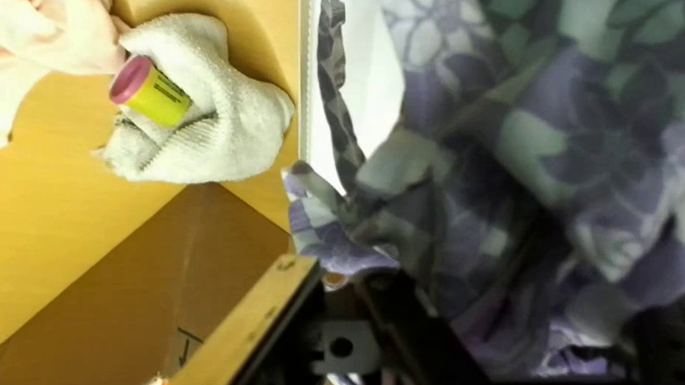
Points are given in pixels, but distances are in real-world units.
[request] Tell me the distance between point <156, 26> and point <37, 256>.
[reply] Roughly 14.9 inches.
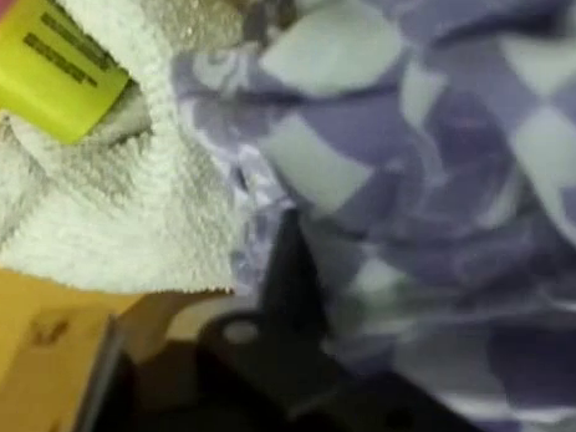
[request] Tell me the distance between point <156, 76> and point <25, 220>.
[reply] Roughly 3.9 inches.
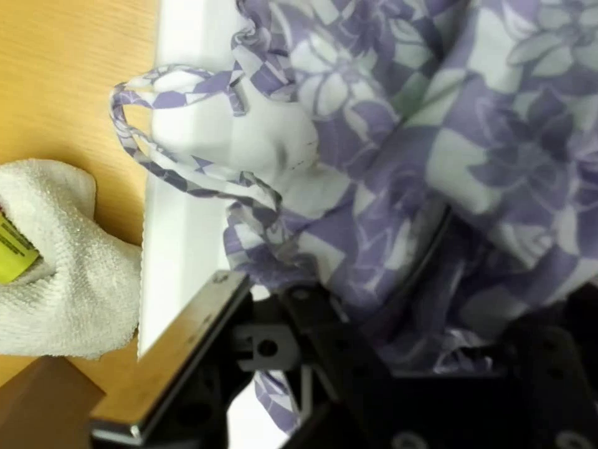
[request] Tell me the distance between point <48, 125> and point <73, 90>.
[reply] Roughly 1.5 inches.
